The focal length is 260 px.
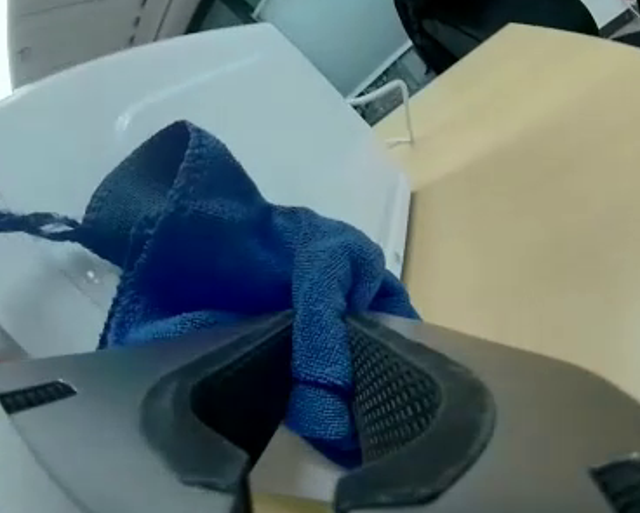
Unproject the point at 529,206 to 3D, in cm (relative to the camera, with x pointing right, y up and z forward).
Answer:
(15.8, 2.9, 16.5)

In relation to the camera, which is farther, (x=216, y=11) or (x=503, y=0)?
(x=216, y=11)

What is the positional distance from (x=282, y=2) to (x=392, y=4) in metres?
1.021

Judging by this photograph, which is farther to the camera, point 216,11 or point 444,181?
point 216,11

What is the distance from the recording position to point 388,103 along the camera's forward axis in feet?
7.145

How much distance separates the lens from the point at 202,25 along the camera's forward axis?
1.965 meters

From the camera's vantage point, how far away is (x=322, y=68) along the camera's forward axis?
2.049 meters

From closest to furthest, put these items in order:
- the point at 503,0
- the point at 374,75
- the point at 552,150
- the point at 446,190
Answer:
the point at 552,150 → the point at 446,190 → the point at 503,0 → the point at 374,75

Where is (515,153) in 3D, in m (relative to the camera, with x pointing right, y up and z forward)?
(0.187, 0.086, 0.200)

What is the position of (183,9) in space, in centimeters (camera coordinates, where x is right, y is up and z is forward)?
(-141.9, 235.0, 168.0)

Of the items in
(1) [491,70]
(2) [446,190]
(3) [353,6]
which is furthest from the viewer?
(3) [353,6]

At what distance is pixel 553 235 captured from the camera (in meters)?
0.139

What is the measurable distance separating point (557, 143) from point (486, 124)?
0.401 ft

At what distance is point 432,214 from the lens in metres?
0.256

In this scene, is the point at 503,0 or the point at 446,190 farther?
the point at 503,0

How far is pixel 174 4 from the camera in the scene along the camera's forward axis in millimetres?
1537

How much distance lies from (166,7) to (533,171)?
3064 mm

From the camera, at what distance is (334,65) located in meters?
1.994

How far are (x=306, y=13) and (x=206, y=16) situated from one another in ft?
3.904

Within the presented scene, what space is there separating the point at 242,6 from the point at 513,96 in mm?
2811

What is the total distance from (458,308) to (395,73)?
8.195 feet

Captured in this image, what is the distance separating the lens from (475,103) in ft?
1.023

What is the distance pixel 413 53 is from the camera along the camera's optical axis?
1.741m
